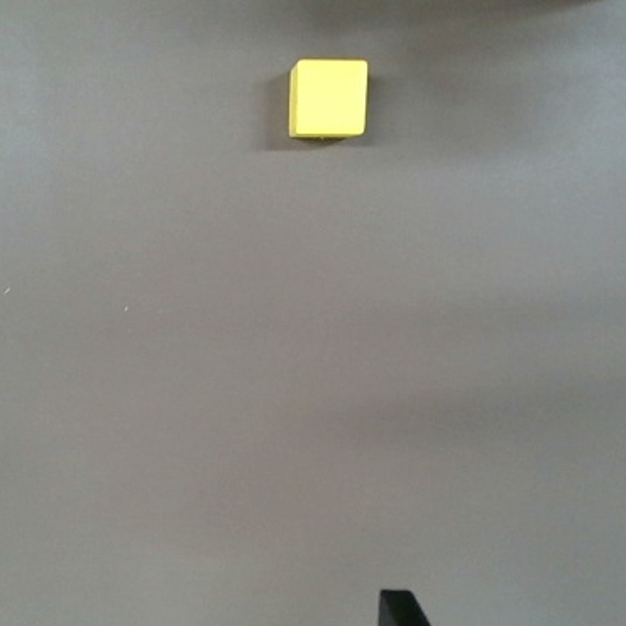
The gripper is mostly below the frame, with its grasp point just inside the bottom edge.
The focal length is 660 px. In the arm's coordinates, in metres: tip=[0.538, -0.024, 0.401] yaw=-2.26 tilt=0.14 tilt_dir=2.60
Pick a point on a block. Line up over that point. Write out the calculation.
Block: at (327, 87)
Where the gripper would land: (208, 319)
Gap right in the image ≈ 0.088 m
Gap up in the image ≈ 0.175 m
Image right, in the arm's axes = (cos(yaw), sin(yaw)) = (cos(-2.26), sin(-2.26)) = (-0.636, -0.772)
Image up, in the arm's axes = (-sin(yaw), cos(yaw)) = (0.772, -0.636)
Move = gap right × image right + gap up × image up = 0.088 × (-0.636, -0.772) + 0.175 × (0.772, -0.636) = (0.079, -0.179) m
Goal = tip + move = (0.538, -0.024) + (0.079, -0.179) = (0.617, -0.203) m
Distance to move = √(0.079² + (-0.179)²) = 0.196 m
Already lined up (within 0.02 m)? 0.196 ≥ 0.02, so no
